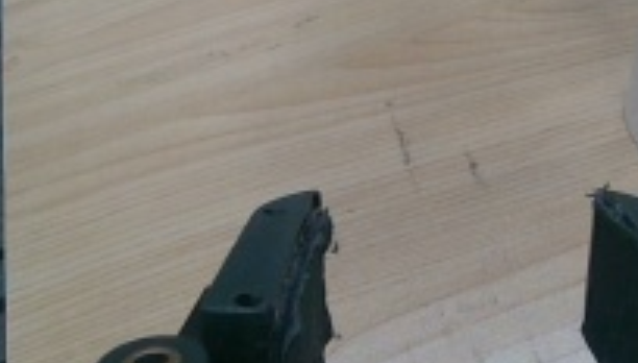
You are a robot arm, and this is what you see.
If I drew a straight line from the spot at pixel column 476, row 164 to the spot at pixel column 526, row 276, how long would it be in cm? around 5 cm
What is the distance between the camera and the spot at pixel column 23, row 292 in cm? around 25 cm
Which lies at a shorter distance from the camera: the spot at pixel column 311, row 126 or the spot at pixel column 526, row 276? the spot at pixel column 526, row 276
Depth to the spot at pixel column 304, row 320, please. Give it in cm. around 9 cm
